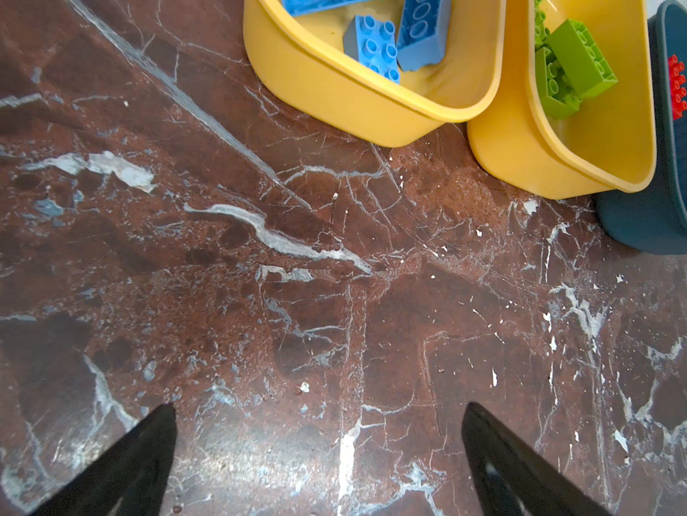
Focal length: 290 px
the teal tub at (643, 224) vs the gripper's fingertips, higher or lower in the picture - higher
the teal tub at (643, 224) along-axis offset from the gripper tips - 0.20m
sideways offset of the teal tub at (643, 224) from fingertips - 0.32m to the right
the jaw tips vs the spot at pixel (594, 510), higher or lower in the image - higher
